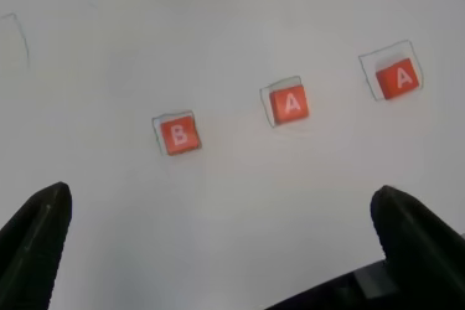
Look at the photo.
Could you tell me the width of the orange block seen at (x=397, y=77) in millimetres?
33 mm
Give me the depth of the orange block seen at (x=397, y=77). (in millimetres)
387 mm
